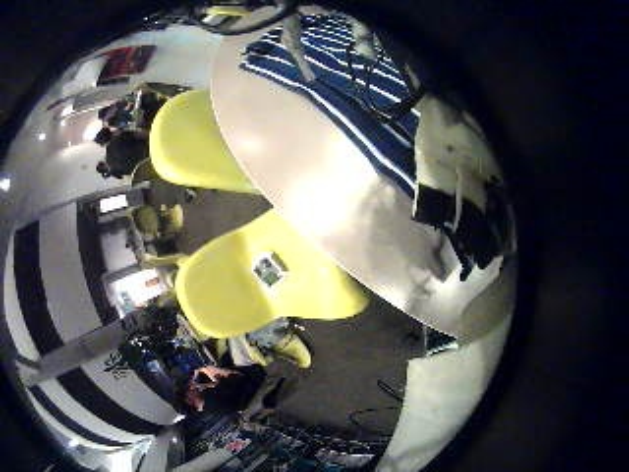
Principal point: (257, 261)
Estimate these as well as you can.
### Point (140, 360): how much farther than point (309, 140)? Give it in centimeters. Round it.
349 centimetres

### How far off is point (317, 313) from whoever took this picture? Give it in centimeters. Round it.
56 centimetres

### Tell me whether point (219, 191) is closer to the camera than point (287, 144). Return a boolean.
false

### Does the camera see point (341, 282) at a greater distance than point (301, 207)? Return a boolean.
true

### Length of the straight line joining point (287, 144) and point (317, 313)? Give it in centimeters. Round it.
59 centimetres

